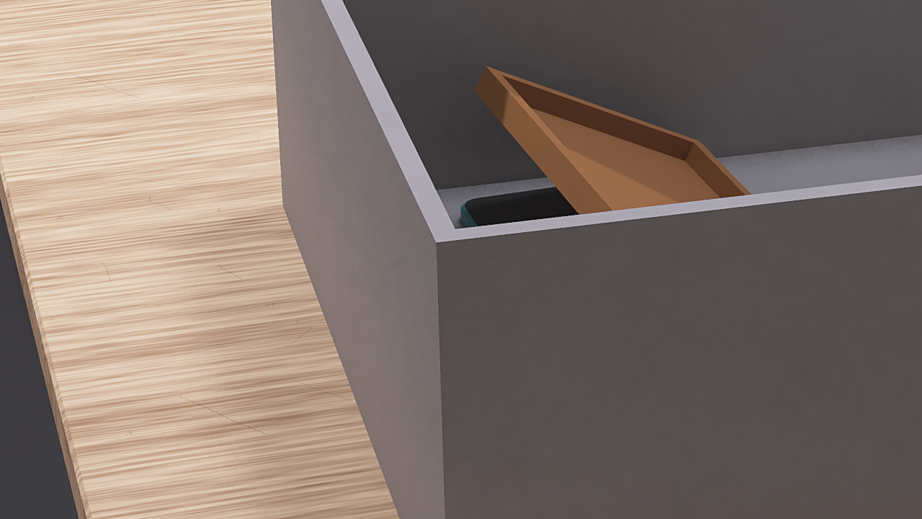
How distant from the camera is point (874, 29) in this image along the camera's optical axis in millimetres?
1415

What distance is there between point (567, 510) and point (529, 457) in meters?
0.028

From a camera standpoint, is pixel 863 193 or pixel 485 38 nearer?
pixel 863 193

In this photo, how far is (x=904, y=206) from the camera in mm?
1004

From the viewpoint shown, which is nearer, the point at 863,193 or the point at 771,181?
the point at 863,193

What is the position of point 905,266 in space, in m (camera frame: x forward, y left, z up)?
(1.015, -0.161, -0.002)

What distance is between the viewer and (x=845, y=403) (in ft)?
3.397

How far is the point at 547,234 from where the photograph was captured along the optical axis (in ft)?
3.210

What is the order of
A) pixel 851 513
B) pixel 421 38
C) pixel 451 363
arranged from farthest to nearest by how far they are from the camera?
pixel 421 38 > pixel 851 513 > pixel 451 363

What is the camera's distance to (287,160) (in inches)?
53.37

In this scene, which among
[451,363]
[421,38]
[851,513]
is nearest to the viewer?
[451,363]

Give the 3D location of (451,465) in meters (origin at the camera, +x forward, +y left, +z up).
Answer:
(1.011, 0.004, -0.074)

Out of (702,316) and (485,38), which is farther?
(485,38)

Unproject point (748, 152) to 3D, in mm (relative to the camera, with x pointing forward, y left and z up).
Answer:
(1430, -146, 54)

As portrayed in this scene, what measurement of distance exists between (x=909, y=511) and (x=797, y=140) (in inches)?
15.81

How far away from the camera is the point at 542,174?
1411mm

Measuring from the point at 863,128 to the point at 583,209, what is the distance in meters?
0.265

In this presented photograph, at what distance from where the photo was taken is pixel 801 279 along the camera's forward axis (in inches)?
39.69

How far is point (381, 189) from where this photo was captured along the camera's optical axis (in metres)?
1.077

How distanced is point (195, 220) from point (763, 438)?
0.434 m

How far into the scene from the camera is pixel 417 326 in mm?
1031

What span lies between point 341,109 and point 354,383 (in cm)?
12.8

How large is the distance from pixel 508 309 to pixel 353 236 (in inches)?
7.52
